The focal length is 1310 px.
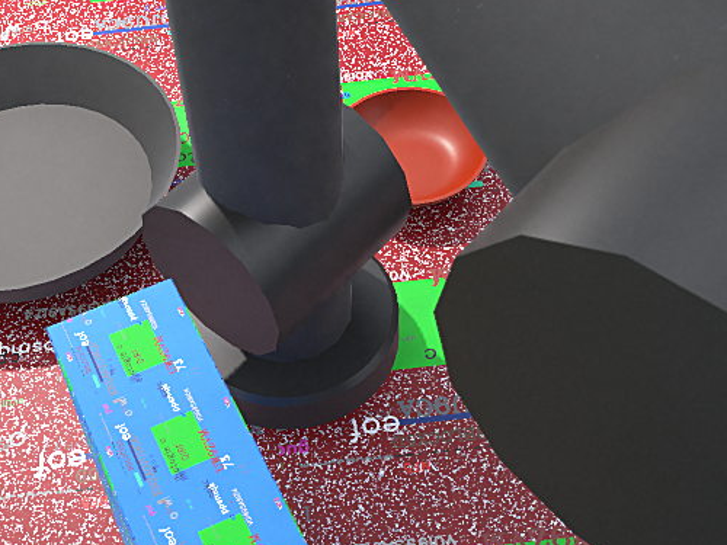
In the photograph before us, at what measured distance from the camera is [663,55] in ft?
0.922

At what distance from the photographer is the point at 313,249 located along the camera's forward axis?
0.721 meters

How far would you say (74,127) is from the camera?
3.234 ft

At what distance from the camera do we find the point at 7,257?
90.9 centimetres

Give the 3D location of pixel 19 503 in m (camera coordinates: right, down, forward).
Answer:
(-0.211, 0.142, 0.797)

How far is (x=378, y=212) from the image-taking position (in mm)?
752

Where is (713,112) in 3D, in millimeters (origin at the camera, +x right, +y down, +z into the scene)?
(69, -32, 261)

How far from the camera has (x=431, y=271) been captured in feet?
2.949

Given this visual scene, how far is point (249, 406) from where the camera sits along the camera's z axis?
0.805 metres

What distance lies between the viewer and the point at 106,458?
0.560 meters

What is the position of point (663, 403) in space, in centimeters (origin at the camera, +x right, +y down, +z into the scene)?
(5.8, 2.5, 25.8)

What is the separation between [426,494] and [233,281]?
0.186 m

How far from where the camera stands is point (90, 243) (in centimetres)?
91.6
